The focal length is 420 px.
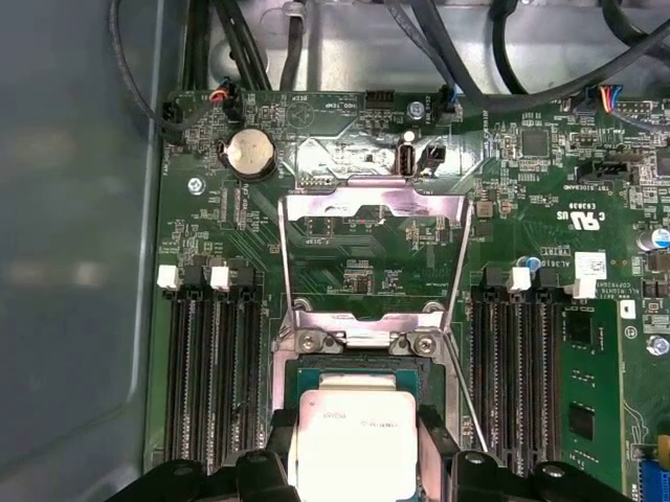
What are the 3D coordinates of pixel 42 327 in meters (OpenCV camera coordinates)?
(-0.081, 0.020, 0.114)

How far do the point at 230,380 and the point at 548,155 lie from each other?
0.165m

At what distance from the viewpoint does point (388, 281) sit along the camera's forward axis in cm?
17.4

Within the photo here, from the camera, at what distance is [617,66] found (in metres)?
0.168

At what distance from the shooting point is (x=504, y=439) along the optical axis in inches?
6.48

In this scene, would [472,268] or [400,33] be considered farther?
[400,33]

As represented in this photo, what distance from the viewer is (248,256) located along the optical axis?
0.578 feet

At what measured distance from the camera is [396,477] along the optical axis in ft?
0.488

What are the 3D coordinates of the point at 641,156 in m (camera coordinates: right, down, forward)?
(0.132, -0.042, 0.176)

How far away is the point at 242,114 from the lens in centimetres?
18.1

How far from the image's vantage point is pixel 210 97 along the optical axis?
161mm

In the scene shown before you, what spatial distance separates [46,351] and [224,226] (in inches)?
3.19

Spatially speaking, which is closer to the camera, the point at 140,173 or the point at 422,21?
the point at 422,21

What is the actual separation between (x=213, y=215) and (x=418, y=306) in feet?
0.311

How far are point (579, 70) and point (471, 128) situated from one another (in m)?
0.068

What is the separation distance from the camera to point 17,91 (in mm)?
103

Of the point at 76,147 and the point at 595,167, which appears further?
the point at 595,167

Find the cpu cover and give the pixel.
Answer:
(377, 200)
